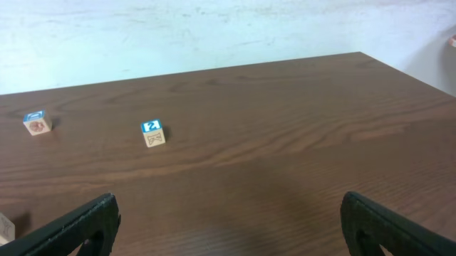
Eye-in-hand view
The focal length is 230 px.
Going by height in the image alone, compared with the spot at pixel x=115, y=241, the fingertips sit higher.
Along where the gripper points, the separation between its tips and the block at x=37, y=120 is 29.1cm.
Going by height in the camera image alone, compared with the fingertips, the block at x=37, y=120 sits higher.
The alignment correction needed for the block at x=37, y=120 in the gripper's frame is 32.8cm to the left and 8.3cm down.
